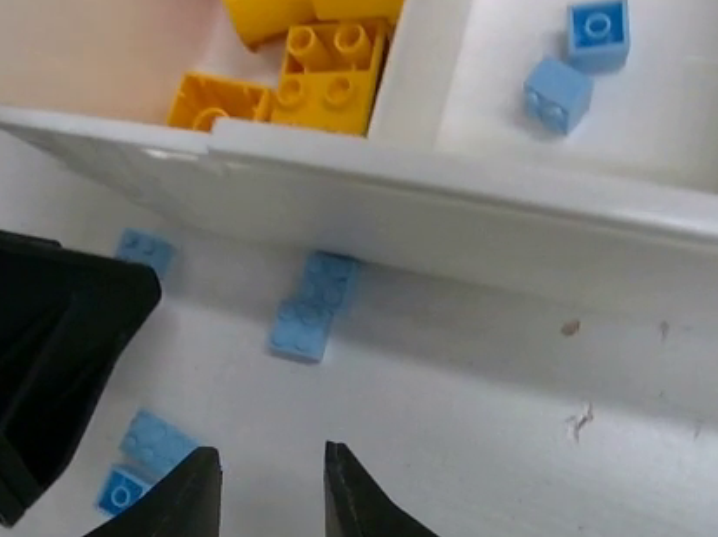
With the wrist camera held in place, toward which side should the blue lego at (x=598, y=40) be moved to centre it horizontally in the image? left
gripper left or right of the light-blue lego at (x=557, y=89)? left
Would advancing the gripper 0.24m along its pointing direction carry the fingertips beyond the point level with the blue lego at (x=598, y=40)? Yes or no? yes
